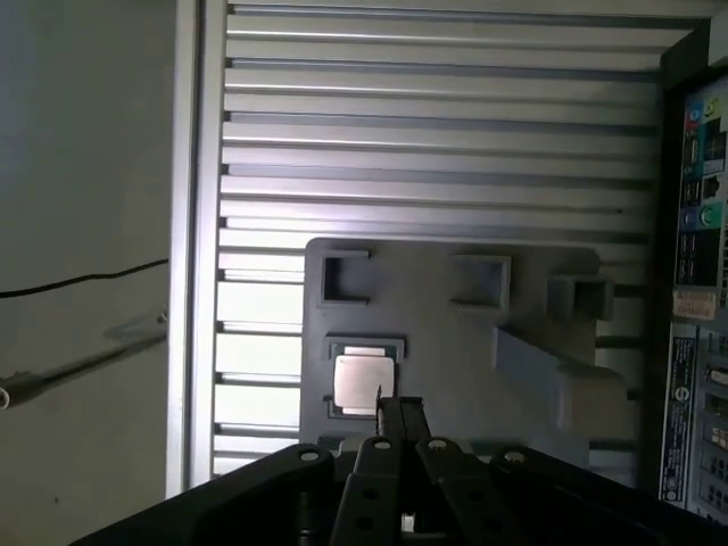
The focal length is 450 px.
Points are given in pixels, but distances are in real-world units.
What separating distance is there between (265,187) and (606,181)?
25.6 cm

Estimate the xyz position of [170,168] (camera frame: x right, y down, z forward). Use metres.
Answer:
(-0.514, -0.289, 1.179)

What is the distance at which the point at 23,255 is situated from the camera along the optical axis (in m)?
1.19

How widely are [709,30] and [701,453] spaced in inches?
10.91

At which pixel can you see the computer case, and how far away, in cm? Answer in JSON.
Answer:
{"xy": [694, 284], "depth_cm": 29.6}

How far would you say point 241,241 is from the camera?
340 mm

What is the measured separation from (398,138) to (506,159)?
0.270ft

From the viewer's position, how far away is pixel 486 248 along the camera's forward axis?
33.3cm

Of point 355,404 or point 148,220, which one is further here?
point 148,220

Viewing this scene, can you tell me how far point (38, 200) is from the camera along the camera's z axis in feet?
3.88

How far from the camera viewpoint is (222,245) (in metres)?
0.34

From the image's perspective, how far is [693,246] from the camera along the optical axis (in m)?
0.30

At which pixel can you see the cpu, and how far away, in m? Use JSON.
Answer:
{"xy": [361, 382], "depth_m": 0.320}

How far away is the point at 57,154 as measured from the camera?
117.8 cm

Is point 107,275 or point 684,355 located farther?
point 107,275

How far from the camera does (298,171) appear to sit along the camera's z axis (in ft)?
1.11

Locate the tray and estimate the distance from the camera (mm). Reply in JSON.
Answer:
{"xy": [455, 353], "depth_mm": 333}

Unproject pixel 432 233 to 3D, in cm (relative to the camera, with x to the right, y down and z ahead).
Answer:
(5.1, -3.4, 33.8)

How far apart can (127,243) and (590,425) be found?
1237mm
